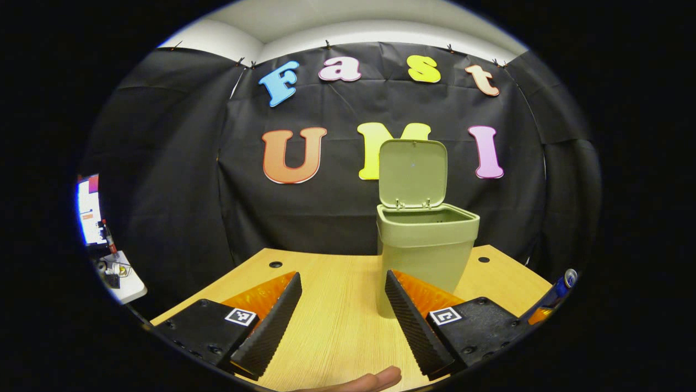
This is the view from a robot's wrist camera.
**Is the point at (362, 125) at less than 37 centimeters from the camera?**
no

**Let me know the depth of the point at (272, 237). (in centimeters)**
78.6 centimeters

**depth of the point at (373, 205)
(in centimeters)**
75.9 centimeters

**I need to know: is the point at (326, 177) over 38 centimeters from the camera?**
yes

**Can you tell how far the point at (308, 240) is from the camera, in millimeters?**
775 millimeters

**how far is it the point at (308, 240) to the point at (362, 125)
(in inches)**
26.1 inches

